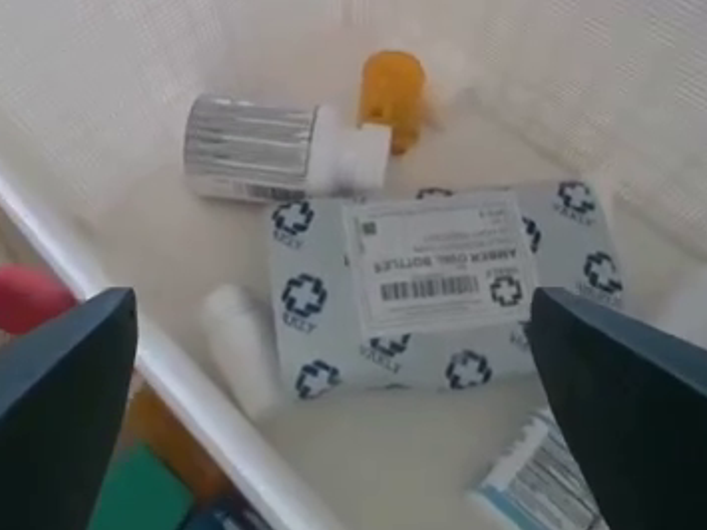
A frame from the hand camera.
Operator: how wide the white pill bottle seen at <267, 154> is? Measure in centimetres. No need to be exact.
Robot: roughly 5cm
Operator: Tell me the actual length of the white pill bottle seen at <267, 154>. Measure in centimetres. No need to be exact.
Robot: About 11cm, I think.
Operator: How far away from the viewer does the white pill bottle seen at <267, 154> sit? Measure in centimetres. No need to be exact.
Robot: Its depth is about 36cm.
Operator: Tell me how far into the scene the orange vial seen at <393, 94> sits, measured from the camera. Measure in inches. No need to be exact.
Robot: Maybe 15in.
